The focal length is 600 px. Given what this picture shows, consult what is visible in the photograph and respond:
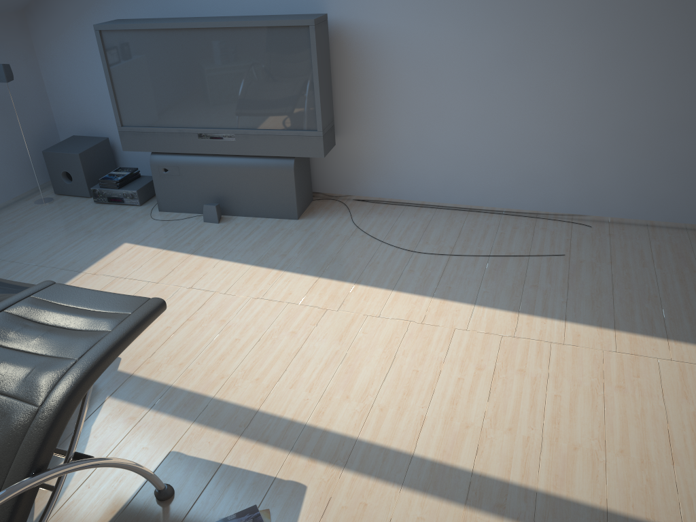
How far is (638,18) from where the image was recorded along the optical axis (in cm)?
371

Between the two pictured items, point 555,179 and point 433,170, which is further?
point 433,170

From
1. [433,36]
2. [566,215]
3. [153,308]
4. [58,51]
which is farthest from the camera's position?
[58,51]

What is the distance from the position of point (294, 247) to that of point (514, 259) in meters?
1.50

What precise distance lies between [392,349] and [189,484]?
1.22 metres

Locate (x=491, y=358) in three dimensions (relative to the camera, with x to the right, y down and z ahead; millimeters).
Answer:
(726, 492, 3042)

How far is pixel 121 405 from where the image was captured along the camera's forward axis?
9.43 ft

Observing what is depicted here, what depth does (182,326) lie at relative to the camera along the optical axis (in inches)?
136

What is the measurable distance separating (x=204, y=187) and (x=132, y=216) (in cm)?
68

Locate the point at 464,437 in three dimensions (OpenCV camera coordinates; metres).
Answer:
(0.50, 0.75, 2.58)

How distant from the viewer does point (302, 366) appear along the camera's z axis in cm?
307

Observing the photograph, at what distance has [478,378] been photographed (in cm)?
291

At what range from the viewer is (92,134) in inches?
219

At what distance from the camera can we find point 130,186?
16.8 feet

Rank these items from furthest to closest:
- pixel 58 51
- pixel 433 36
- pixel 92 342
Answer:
pixel 58 51, pixel 433 36, pixel 92 342

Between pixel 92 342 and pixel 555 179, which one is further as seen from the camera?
pixel 555 179

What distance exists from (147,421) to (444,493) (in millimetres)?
1378

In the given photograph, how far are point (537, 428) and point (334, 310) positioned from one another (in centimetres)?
135

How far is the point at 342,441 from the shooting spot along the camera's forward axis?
2.60 m

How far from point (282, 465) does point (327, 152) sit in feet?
8.54

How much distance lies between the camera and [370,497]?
2.33 metres

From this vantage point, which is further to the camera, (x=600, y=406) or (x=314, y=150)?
(x=314, y=150)

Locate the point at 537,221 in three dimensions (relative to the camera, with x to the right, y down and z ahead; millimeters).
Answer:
(1391, -292, 4430)
